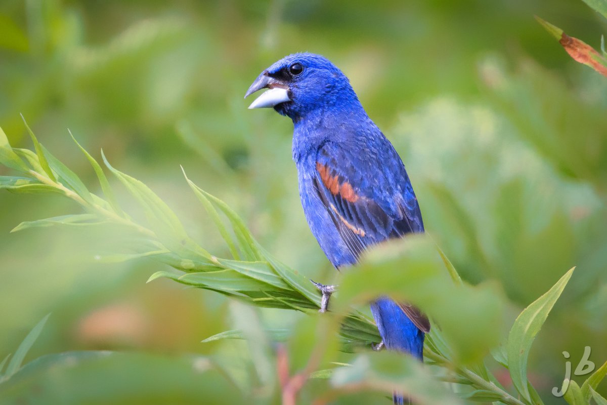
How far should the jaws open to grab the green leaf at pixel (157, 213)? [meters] Approx. 0.009 meters.
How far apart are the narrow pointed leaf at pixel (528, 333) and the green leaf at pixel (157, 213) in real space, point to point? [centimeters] Approx. 14.3 centimeters.
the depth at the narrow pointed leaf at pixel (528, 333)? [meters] Approx. 0.371 meters.
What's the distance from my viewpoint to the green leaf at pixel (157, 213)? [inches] Approx. 14.0 inches.
